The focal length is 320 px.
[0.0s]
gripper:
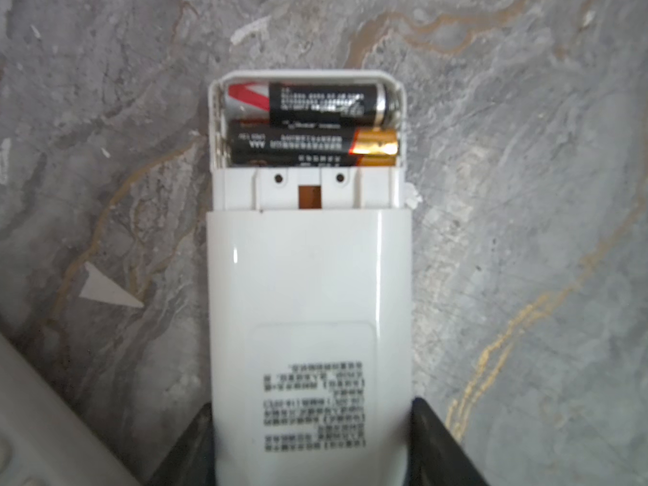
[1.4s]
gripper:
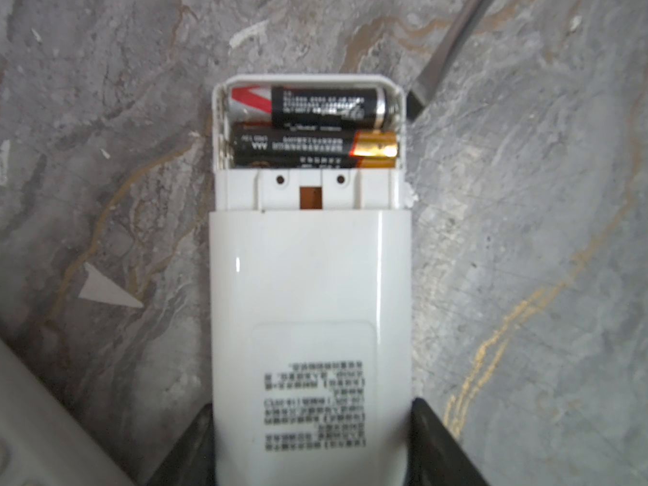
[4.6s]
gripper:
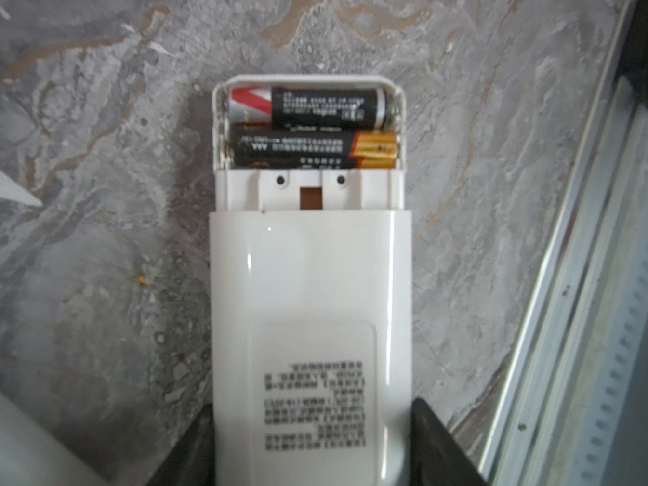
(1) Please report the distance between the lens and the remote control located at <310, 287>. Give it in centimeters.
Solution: 8.2
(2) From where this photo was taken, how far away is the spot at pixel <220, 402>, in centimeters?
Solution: 8.3
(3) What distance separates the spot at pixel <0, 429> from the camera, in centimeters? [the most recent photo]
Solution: 6.7
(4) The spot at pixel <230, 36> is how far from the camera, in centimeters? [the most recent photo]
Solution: 9.9
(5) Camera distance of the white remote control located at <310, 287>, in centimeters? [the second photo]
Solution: 8.1
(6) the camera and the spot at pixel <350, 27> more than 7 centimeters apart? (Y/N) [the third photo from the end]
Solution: Y.
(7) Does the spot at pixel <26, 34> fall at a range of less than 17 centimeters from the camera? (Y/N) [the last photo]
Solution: Y.
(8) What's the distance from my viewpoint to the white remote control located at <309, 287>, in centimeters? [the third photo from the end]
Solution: 7.9
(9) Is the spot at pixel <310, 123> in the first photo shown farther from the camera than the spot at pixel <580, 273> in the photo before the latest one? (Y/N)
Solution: N.
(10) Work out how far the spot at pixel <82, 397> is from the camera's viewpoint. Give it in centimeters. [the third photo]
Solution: 9.0
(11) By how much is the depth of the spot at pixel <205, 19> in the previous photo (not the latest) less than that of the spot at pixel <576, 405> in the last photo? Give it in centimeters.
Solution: 12.1
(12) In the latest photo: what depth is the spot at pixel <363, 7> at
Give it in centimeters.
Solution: 12.0
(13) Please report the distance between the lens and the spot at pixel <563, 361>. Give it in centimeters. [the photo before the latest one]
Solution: 10.7
